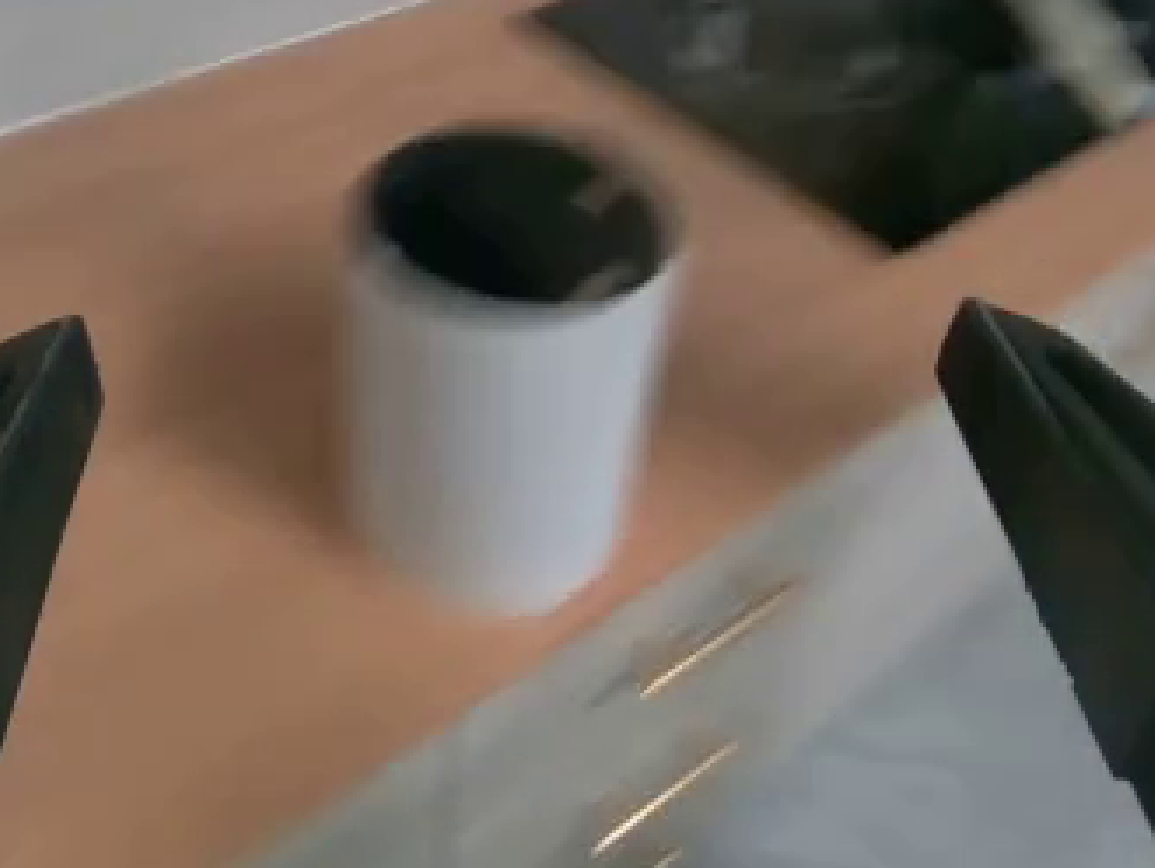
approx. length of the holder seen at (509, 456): 226 mm.
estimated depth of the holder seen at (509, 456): 489 mm.
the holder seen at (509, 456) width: 132 mm.
